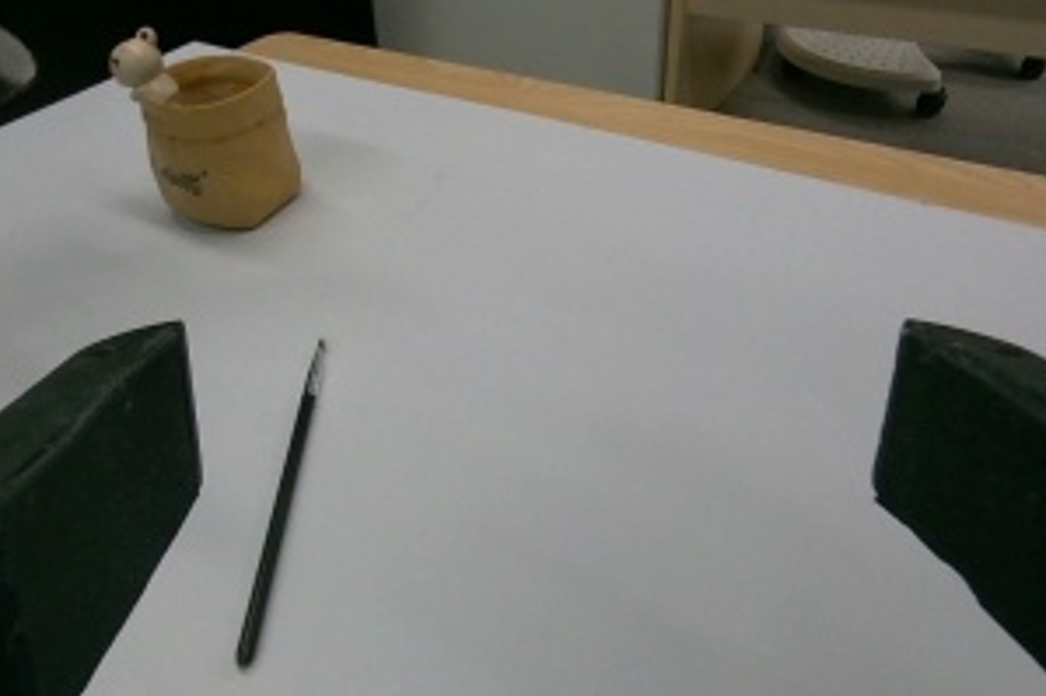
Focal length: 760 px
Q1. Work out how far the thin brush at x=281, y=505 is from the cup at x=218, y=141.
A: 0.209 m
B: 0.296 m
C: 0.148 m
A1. A: 0.209 m

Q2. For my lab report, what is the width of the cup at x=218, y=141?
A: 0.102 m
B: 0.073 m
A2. B: 0.073 m

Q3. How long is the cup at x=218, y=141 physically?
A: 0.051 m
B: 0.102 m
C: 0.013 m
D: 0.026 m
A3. B: 0.102 m

